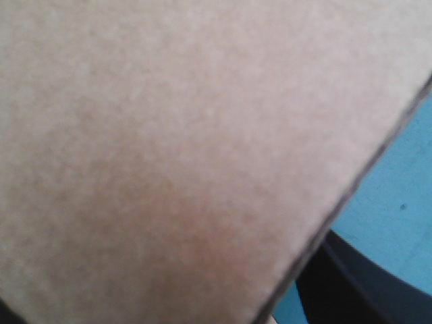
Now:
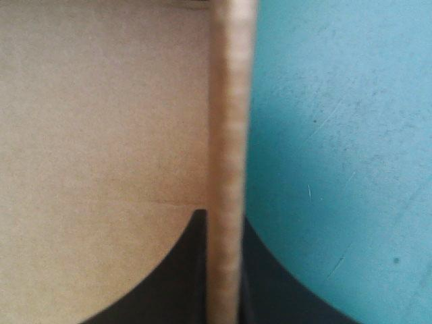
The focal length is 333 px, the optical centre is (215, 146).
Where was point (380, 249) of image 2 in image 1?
[386, 196]
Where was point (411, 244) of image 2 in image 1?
[420, 195]
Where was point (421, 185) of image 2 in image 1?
out of view
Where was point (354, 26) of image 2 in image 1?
out of view
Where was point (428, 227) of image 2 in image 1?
out of view
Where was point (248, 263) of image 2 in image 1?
on the gripper
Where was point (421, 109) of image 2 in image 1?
out of view
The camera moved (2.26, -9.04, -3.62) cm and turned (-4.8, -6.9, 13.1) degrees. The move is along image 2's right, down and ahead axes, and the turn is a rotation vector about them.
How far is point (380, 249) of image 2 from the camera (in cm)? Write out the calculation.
In image 1: (386, 196)
Lens distortion: small
Corrected for the turn = (386, 196) rotated by (4.8, 6.9, -13.1) degrees = (443, 123)
Disparity in y = 123 - 249 = -126 px
Pixels from centre = 123 - 146 = -23 px
Depth = (focal length * move down - pixels from centre * move ahead) / disparity = (333 * (-9.04) - (-23) * (-3.62)) / (-126) = (-3010.32 - 83.26) / (-126) = -3093.58 / (-126) = 24.6 cm
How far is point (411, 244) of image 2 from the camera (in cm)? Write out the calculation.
In image 1: (420, 195)
Lens distortion: small
Corrected for the turn = (420, 195) rotated by (4.8, 6.9, -13.1) degrees = (482, 114)
Disparity in y = 114 - 244 = -130 px
Pixels from centre = 114 - 146 = -32 px
Depth = (focal length * move down - pixels from centre * move ahead) / disparity = (333 * (-9.04) - (-32) * (-3.62)) / (-130) = (-3010.32 - 115.84) / (-130) = -3126.16 / (-130) = 24.0 cm
